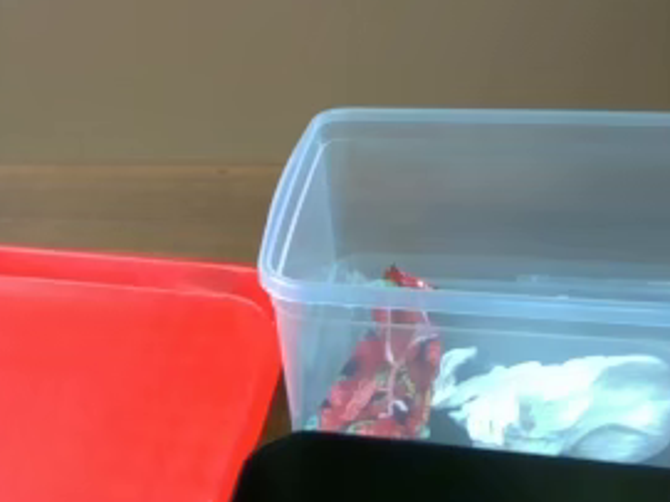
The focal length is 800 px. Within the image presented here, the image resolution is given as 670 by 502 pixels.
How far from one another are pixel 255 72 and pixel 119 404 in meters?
0.302

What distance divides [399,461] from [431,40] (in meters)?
0.356

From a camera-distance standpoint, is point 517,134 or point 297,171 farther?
point 517,134

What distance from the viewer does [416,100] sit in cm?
60.2

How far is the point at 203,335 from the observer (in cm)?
43.1

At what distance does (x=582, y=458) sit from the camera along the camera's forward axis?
30.3 centimetres

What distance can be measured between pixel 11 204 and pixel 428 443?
1.315 ft

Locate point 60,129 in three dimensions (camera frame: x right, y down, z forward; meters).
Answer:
(-0.223, -0.098, 0.633)

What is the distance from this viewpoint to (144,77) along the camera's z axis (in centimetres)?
60.7

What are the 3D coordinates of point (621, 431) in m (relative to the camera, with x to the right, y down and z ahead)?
(0.108, 0.068, 0.317)

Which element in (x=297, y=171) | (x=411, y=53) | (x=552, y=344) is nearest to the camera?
(x=552, y=344)

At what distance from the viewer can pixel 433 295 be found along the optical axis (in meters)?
0.280

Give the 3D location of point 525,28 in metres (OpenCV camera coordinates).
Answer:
(0.135, -0.159, 0.571)

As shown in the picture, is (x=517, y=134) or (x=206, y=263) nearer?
(x=517, y=134)

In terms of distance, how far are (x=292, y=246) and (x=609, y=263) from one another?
213mm

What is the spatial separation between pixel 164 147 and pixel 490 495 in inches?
16.42

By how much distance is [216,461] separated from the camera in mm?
353

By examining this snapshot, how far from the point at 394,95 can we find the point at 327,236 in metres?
0.203

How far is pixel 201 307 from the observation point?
0.453m

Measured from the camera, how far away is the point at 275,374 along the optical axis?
395 millimetres

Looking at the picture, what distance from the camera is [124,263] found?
18.61 inches

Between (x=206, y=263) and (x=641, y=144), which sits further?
(x=206, y=263)

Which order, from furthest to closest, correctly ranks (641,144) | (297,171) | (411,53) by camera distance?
(411,53)
(641,144)
(297,171)
